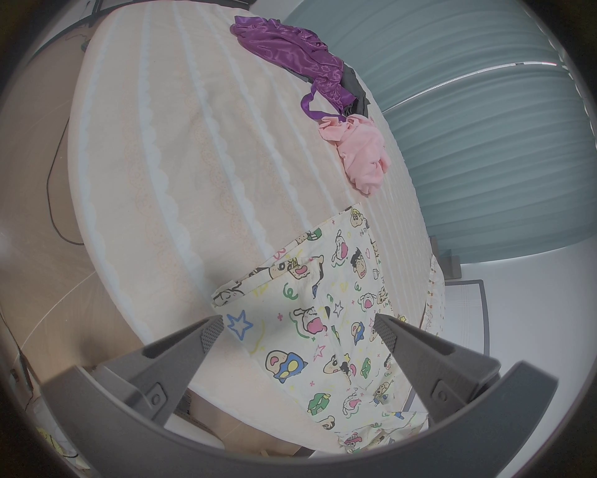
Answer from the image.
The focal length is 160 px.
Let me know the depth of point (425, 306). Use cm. 71
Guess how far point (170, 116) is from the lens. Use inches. 5
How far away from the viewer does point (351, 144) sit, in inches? 12
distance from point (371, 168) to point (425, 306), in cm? 86
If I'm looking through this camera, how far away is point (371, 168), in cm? 31
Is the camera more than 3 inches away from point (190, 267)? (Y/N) Y.
